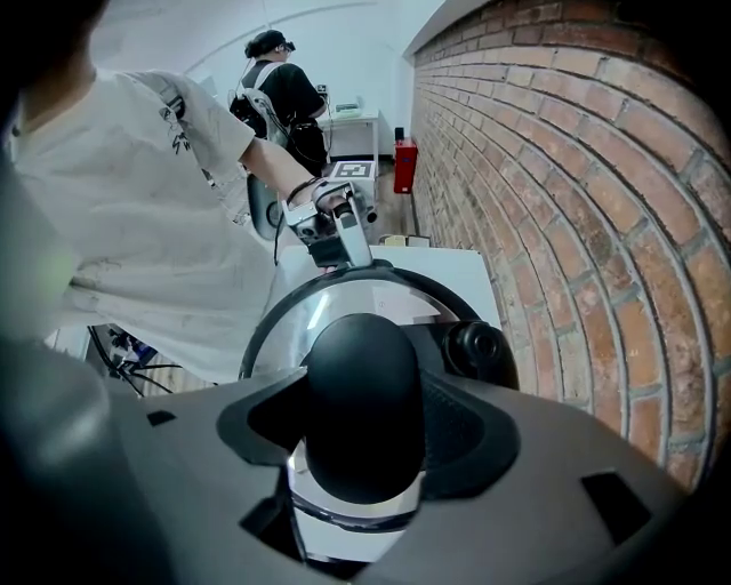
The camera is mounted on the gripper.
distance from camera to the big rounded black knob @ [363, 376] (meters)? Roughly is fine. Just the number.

0.09

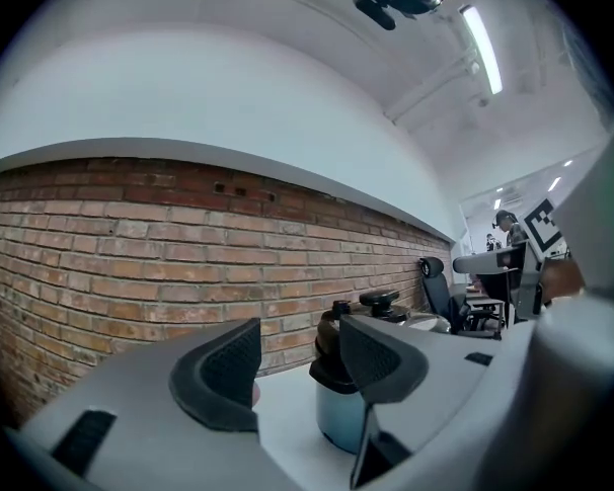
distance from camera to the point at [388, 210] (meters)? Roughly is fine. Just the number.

0.84

